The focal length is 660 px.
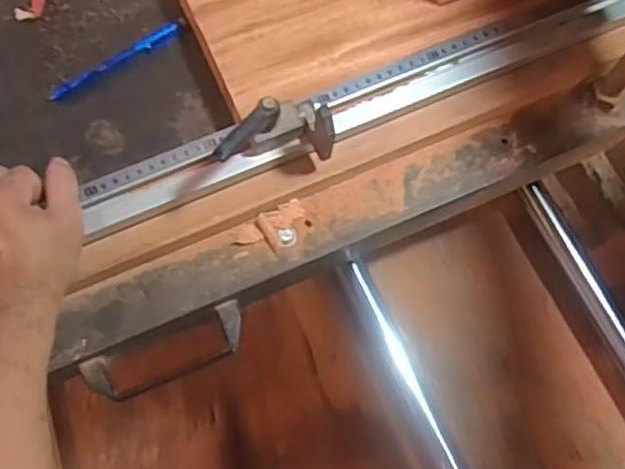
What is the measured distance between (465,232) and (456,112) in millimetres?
154

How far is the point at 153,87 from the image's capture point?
584mm

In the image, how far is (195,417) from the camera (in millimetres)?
1308

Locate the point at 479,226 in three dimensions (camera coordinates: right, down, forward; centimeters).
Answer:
(17.0, -0.7, 68.8)

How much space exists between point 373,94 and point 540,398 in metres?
0.342

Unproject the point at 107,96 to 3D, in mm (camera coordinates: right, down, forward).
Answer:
(-184, -123, 578)

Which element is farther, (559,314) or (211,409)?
(211,409)

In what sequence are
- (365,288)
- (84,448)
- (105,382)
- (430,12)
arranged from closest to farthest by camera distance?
(105,382), (430,12), (365,288), (84,448)

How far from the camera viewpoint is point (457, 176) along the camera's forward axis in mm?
571

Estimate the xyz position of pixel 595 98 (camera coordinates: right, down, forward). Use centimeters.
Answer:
(24.4, -11.7, 59.2)

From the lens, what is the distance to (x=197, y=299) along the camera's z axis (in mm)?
525

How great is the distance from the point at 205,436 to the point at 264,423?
0.122m

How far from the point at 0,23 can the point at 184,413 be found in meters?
0.916

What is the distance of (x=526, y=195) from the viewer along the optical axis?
680 millimetres

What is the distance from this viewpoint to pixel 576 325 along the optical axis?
67.7cm

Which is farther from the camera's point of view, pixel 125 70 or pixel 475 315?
pixel 475 315

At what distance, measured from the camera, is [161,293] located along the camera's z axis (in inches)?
20.63

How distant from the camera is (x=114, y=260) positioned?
19.76 inches

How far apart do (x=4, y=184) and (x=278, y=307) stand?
0.953 m

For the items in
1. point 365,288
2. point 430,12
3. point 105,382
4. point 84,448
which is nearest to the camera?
point 105,382

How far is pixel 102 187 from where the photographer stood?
0.503 m

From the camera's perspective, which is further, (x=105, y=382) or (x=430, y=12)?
(x=430, y=12)

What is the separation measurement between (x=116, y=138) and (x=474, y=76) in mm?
311
